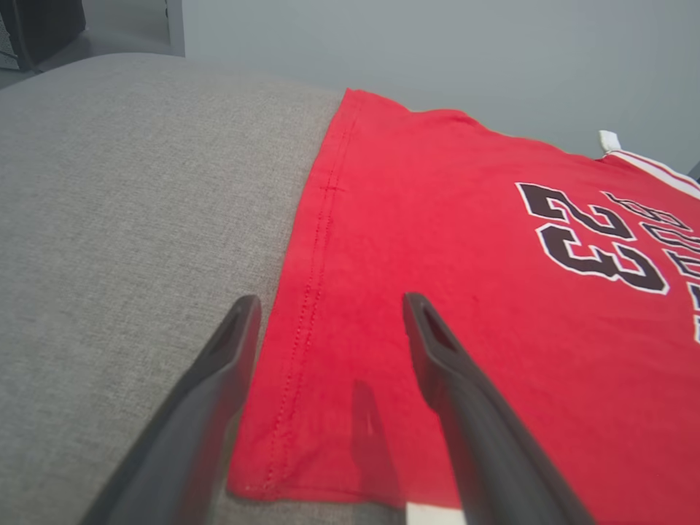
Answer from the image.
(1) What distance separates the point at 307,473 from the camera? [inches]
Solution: 4.5 inches
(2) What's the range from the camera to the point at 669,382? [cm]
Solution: 16.5 centimeters
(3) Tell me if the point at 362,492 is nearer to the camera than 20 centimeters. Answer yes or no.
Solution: Yes
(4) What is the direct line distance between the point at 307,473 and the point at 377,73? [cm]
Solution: 60.2 centimeters
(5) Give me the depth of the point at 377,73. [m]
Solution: 0.579 meters
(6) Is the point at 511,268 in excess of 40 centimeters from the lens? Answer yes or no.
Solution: No
